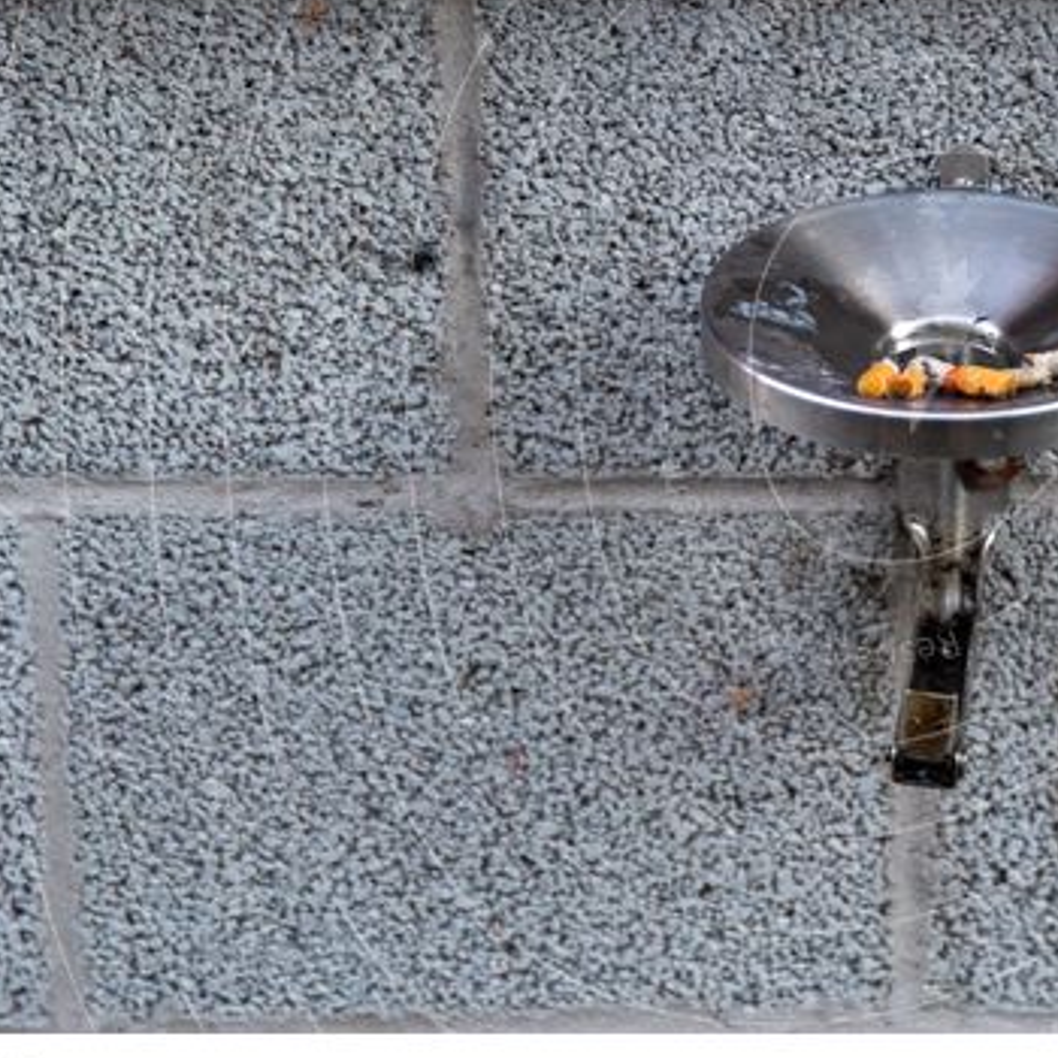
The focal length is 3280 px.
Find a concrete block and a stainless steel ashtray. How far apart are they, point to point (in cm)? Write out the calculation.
Concrete block: pixel (872, 107), depth ≈ 99.8 cm
Stainless steel ashtray: pixel (944, 315), depth ≈ 94.4 cm
Gap across the image ≈ 6.9 cm
Depth gap = 99.8 - 94.4 = 5.4 cm
Distance = √(gap across the image² + depth gap²) = √(6.9² + 5.4²) = 8.8 cm
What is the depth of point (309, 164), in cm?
100.7
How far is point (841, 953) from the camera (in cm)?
108.4
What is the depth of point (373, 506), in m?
1.04
